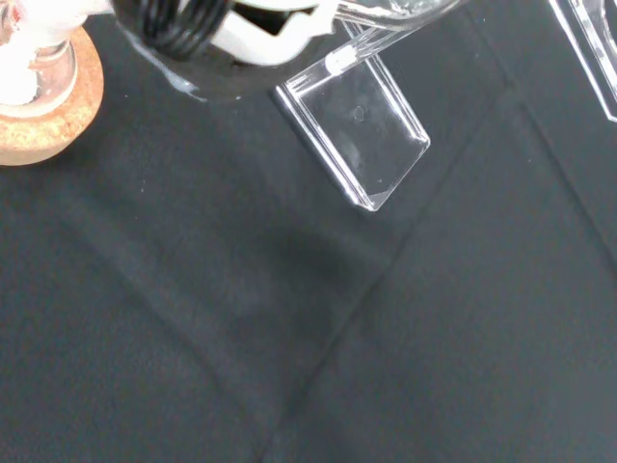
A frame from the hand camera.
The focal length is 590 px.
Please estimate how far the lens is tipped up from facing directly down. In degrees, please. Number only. 39
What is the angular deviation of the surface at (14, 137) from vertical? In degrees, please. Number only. 86
